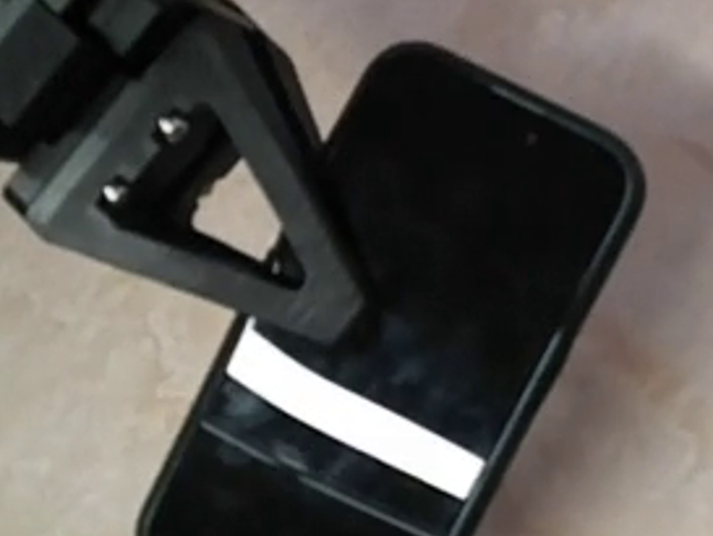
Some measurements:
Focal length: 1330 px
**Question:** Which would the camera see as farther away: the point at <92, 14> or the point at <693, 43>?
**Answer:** The point at <693, 43>.

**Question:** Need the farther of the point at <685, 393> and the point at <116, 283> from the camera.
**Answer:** The point at <116, 283> lies farther out.

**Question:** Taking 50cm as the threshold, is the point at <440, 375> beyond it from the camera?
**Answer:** No.

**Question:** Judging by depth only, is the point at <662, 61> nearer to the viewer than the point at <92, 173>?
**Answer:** No.

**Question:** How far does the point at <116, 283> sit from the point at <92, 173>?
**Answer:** It's about 22.7cm.

